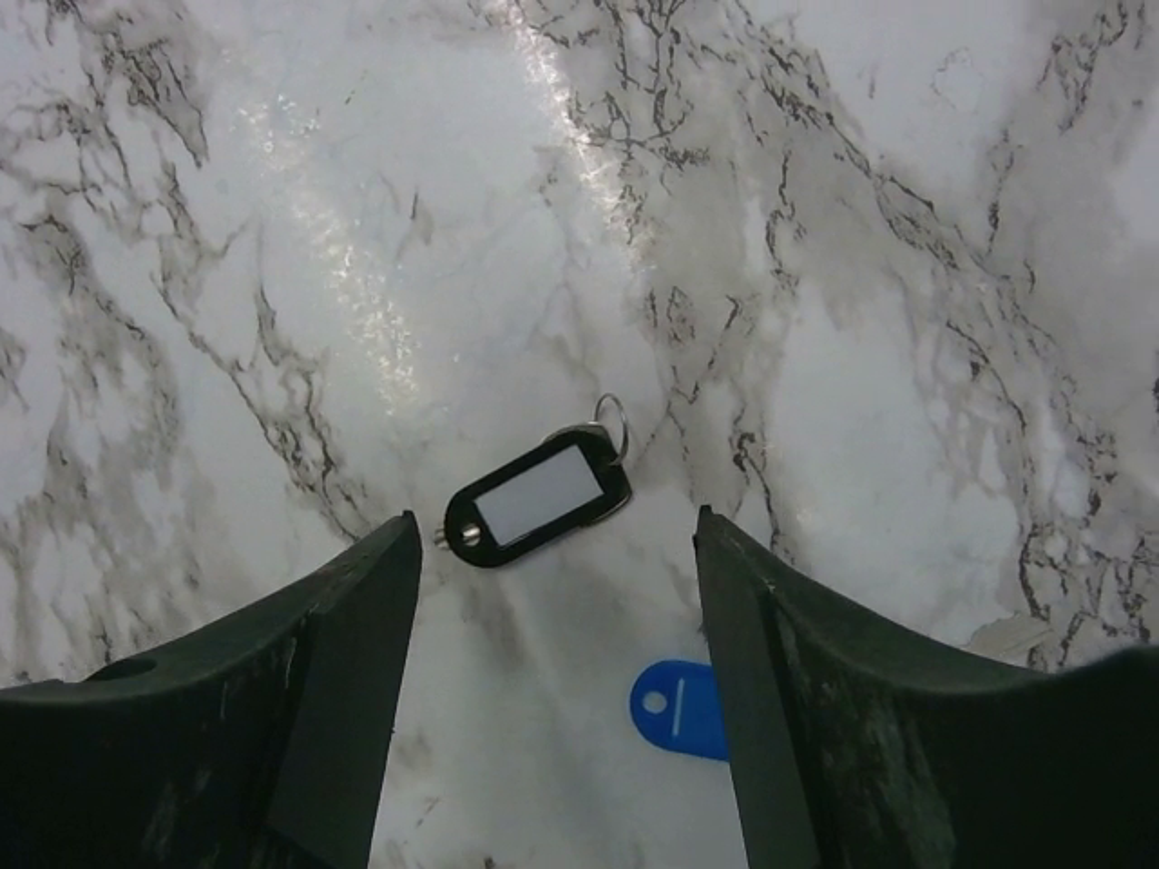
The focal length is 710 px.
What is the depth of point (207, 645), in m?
0.084
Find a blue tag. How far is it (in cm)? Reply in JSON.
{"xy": [674, 705], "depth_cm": 17.4}
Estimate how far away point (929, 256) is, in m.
0.168
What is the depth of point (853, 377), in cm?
17.0
